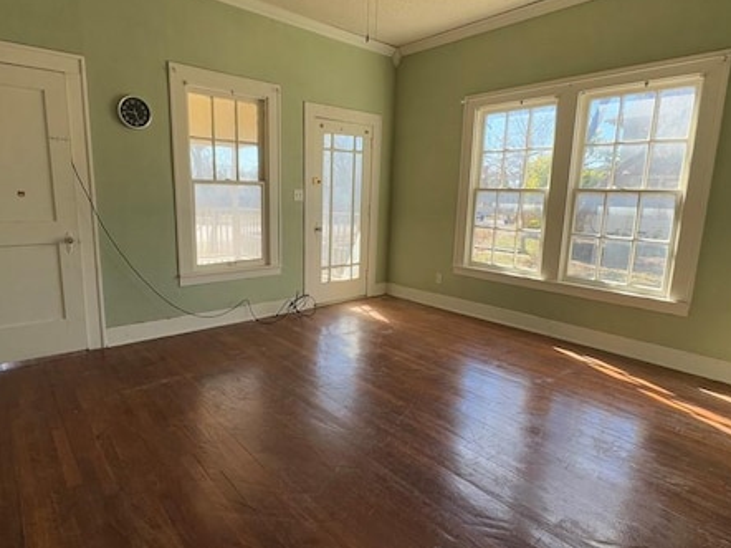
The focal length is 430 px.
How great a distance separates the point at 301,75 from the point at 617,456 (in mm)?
3975

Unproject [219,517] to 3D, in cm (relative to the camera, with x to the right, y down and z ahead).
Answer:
(-59, 97, 167)

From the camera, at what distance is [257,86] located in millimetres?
3868

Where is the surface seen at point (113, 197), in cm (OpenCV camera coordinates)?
(-198, -60, 317)

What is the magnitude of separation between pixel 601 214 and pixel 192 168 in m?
3.50

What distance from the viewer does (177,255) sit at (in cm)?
360

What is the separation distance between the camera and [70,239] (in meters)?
3.00

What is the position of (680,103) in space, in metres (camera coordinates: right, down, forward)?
(2.29, -1.26, 3.35)

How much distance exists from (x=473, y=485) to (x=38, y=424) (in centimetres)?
229

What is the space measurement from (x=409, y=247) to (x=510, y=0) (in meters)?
2.63

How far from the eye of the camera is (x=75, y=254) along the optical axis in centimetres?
305

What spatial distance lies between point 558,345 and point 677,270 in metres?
1.04

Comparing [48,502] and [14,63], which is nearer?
[48,502]

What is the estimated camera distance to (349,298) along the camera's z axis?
17.1ft

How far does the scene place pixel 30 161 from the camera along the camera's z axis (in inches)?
109

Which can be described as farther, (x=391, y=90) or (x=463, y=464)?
(x=391, y=90)

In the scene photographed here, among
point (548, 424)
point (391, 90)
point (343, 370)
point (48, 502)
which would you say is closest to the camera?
point (48, 502)

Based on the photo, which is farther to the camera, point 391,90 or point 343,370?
point 391,90

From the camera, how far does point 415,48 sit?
4851 millimetres

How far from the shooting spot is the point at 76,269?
10.1 ft

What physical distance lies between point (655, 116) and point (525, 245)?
1.43 metres

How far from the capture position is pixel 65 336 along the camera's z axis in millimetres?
3098

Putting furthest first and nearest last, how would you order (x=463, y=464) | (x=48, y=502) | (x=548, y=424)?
(x=548, y=424), (x=463, y=464), (x=48, y=502)
